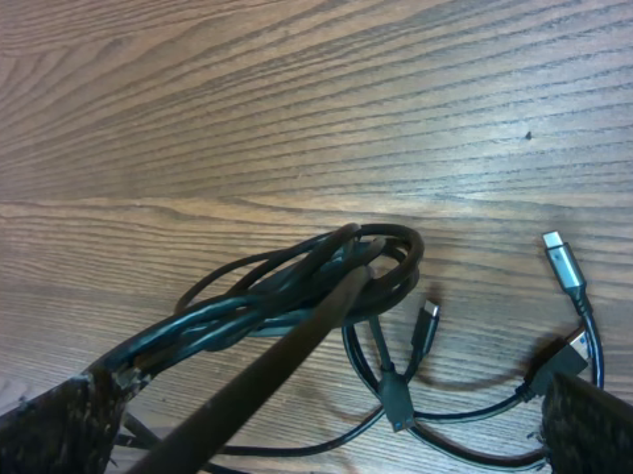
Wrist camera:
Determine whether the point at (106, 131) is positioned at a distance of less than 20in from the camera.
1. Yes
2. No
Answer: 1. Yes
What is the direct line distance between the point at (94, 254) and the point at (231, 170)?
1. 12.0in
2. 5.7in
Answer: 2. 5.7in
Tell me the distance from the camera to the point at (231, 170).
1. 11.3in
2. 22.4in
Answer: 1. 11.3in
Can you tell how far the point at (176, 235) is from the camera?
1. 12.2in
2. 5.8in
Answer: 1. 12.2in
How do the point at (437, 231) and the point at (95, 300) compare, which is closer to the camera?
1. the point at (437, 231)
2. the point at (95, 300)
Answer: 1. the point at (437, 231)
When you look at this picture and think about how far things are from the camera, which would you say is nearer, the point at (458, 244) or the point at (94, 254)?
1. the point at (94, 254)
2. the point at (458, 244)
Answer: 2. the point at (458, 244)
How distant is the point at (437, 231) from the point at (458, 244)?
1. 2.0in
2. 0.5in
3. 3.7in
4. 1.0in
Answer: 2. 0.5in
